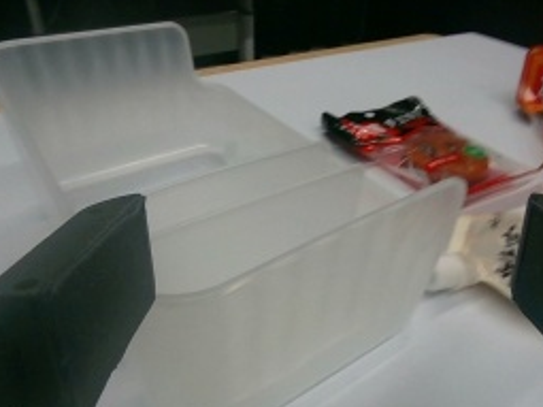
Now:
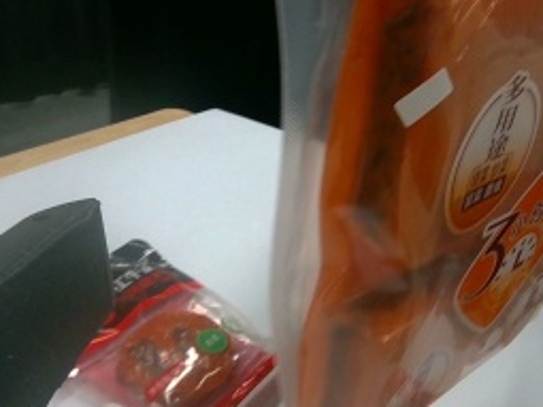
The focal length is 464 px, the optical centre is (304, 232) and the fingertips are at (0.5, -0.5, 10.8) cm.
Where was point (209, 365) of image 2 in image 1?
[473, 163]
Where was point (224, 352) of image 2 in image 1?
[484, 159]
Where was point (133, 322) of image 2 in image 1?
[411, 136]
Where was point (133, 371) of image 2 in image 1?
[417, 156]
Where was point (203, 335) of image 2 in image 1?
[467, 148]
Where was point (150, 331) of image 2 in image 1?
[427, 141]
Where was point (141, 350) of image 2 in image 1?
[422, 147]
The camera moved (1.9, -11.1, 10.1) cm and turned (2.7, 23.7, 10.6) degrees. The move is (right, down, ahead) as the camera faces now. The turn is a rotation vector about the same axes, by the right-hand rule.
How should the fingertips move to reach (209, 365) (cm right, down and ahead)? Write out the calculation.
Match in image 1: (473, 163)
Lens distortion: small
Corrected for the turn = (473, 163) rotated by (-2.7, -23.7, -10.6) degrees = (262, 178)
Parallax in y = 178 - 365 = -187 px
Pixels from centre = 178 - 232 = -54 px
Depth = (focal length × move down - pixels from centre × move ahead) / parallax = (464 × (-11.1) - (-54) × 10.1) / (-187) = (-5150.4 - (-545.4)) / (-187) = -4605 / (-187) = 24.6 cm
Right of the camera = (x - centre x) × depth / focal length = (209 - 304) × 24.6 / 464 = -5.0 cm
Down from the camera = (y - centre y) × depth / focal length = (365 - 232) × 24.6 / 464 = 7.1 cm
Offset = (right, down, depth) - fingertips = (-5.0, 7.1, 24.6) - (0.5, -0.5, 10.8) = (-5.5, 7.6, 13.8) cm
If I closed now, would that point be between the fingertips? no
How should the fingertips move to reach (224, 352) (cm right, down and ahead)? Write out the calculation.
Match in image 1: (484, 159)
Lens distortion: small
Corrected for the turn = (484, 159) rotated by (-2.7, -23.7, -10.6) degrees = (271, 173)
Parallax in y = 173 - 352 = -179 px
Pixels from centre = 173 - 232 = -59 px
Depth = (focal length × move down - pixels from centre × move ahead) / parallax = (464 × (-11.1) - (-59) × 10.1) / (-179) = (-5150.4 - (-595.9)) / (-179) = -4554.5 / (-179) = 25.4 cm
Right of the camera = (x - centre x) × depth / focal length = (224 - 304) × 25.4 / 464 = -4.4 cm
Down from the camera = (y - centre y) × depth / focal length = (352 - 232) × 25.4 / 464 = 6.6 cm
Offset = (right, down, depth) - fingertips = (-4.4, 6.6, 25.4) - (0.5, -0.5, 10.8) = (-4.9, 7.1, 14.6) cm
If I closed now, would that point be between the fingertips? no
